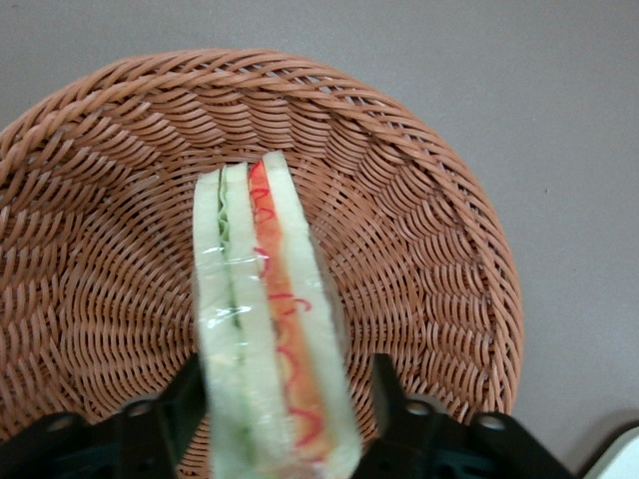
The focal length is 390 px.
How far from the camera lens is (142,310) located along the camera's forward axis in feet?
0.747

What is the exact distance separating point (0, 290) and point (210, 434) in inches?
5.71

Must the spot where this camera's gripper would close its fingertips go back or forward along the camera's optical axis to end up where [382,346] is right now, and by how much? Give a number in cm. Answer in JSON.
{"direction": "forward", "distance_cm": 7.7}

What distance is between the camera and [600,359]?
269 mm

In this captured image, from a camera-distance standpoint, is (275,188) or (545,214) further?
(545,214)

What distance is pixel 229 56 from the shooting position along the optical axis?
16.5 centimetres

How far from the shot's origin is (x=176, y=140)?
0.203 metres

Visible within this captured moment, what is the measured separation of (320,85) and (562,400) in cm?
26.8

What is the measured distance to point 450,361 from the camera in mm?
225

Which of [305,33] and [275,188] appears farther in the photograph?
[305,33]

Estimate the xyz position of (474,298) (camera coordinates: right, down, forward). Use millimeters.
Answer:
(80, 28, 203)

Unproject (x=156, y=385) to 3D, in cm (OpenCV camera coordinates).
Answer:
(-10.2, 8.6, 23.6)

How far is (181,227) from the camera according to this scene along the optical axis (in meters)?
0.221

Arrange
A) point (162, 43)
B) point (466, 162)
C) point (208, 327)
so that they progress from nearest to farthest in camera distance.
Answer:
point (208, 327) → point (162, 43) → point (466, 162)

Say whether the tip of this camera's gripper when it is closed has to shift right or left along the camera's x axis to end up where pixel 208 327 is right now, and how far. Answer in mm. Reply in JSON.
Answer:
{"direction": "left", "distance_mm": 31}

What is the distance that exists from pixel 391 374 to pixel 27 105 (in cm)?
24.0

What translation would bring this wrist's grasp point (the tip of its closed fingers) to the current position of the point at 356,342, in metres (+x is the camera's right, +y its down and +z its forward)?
(0.034, 0.009, 0.077)

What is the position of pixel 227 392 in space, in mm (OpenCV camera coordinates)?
(-35, 54, 140)

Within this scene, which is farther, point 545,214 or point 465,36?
point 545,214

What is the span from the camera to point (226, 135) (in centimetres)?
20.5

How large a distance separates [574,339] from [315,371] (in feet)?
0.701

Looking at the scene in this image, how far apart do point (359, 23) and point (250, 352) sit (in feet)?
0.627

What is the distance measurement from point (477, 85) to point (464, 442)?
0.205 m

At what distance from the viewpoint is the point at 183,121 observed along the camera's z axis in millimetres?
192

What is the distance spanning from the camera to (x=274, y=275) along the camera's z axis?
15.2 cm

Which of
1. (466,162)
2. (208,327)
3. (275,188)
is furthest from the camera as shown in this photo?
(466,162)

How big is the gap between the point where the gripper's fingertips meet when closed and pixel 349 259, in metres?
0.085
